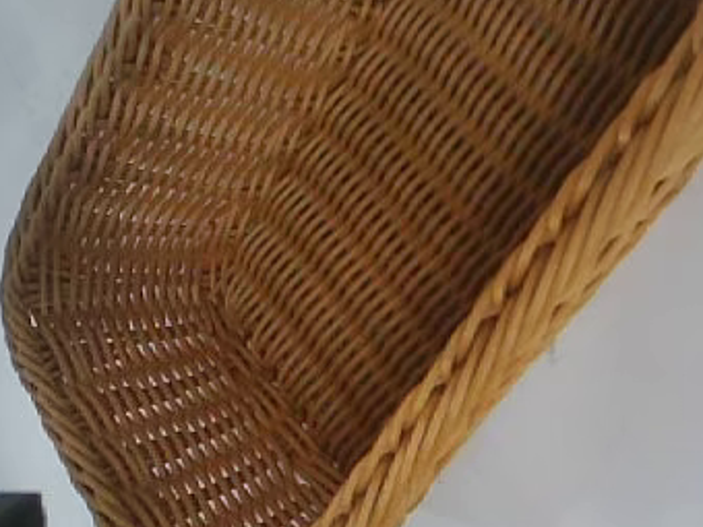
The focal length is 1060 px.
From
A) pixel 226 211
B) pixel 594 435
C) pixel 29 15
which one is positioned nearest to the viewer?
pixel 594 435

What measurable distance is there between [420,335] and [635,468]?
0.280ft

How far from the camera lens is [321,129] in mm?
388

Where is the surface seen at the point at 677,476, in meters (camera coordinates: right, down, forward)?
(0.091, 0.060, 0.293)

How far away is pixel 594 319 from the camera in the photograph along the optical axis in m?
0.313

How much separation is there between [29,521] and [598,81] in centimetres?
24.0

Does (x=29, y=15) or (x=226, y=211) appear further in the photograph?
(x=29, y=15)

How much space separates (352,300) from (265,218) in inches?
2.13

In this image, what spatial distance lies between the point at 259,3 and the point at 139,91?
0.161 ft

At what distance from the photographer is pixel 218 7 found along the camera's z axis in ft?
1.143

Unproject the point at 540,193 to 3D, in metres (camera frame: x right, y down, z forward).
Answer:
(0.058, -0.022, 0.323)

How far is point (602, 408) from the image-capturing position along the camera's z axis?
1.015 ft

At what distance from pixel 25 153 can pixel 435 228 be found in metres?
0.261

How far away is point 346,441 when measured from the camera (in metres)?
0.373

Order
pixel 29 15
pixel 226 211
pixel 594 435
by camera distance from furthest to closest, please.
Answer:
pixel 29 15
pixel 226 211
pixel 594 435

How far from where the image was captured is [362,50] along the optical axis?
37.6cm

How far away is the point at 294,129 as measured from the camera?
39.2 centimetres

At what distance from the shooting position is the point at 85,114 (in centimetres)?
34.6

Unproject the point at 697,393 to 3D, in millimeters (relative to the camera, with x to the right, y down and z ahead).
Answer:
(96, 36, 290)

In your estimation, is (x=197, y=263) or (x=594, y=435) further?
(x=197, y=263)

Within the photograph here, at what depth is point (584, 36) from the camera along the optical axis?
31.7 centimetres

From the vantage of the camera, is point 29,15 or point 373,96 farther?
point 29,15

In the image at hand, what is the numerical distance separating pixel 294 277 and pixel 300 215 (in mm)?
23
